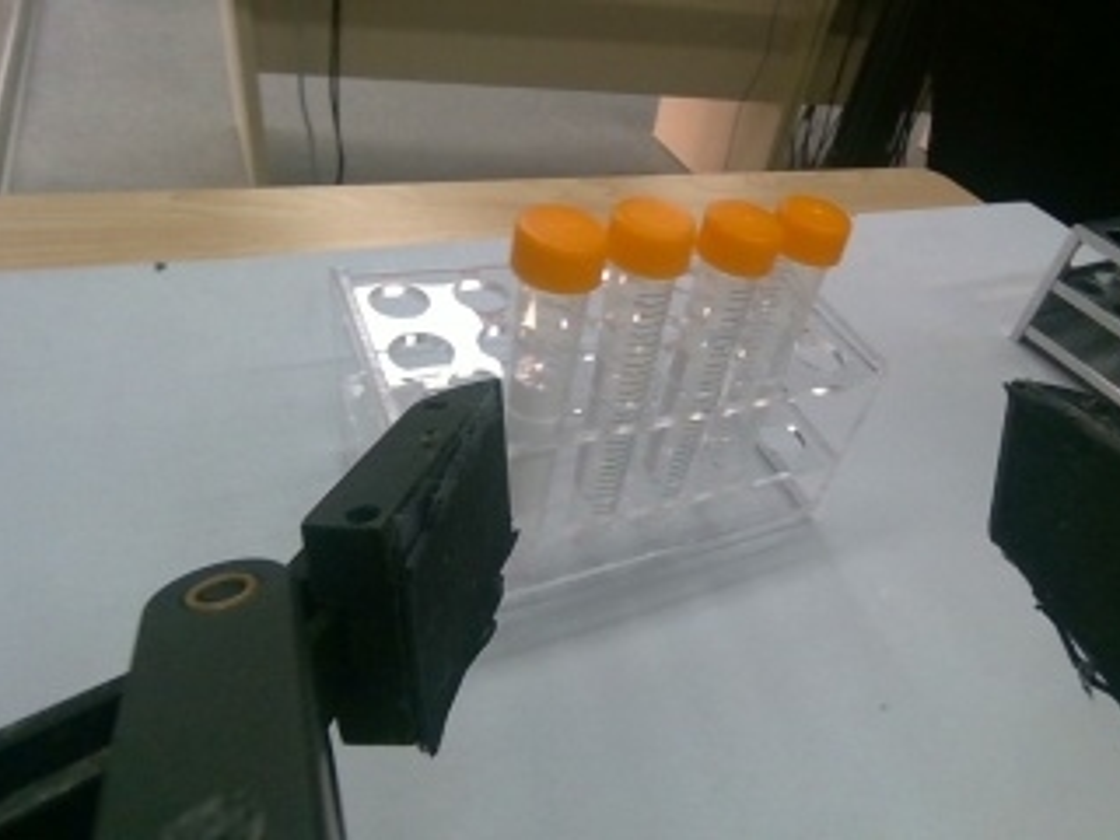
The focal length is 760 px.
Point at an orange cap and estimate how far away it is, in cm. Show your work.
Pixel: (558, 250)
Opposite edges: (512, 248), (603, 248)
Span in the image = 603 - 512 = 91 px
Actual span ≈ 1.9 cm
Depth = focal length · actual span / span in the image = 760 · 1.9 / 91 = 15.9 cm
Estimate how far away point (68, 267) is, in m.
0.328
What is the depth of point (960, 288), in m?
0.466
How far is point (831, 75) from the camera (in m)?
1.763
